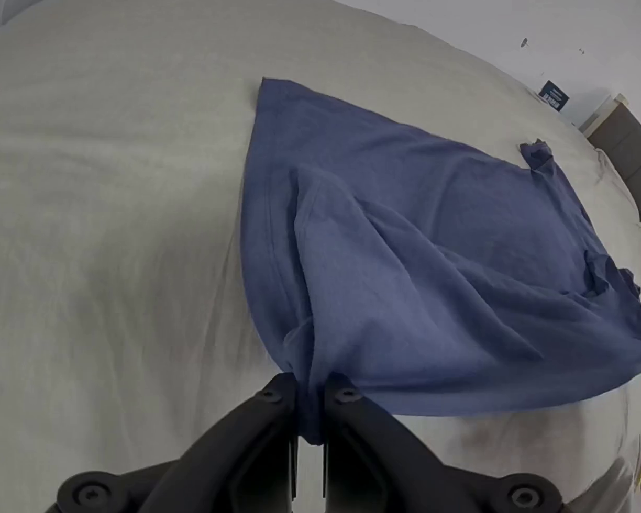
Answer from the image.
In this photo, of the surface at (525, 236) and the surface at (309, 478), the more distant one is the surface at (525, 236).
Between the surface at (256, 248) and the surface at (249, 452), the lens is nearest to the surface at (249, 452).
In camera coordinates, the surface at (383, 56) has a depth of four hundred fifty-eight millimetres.
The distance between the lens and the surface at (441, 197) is two hundred eighty-five millimetres.
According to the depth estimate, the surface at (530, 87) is nine hundred twenty-one millimetres from the camera.
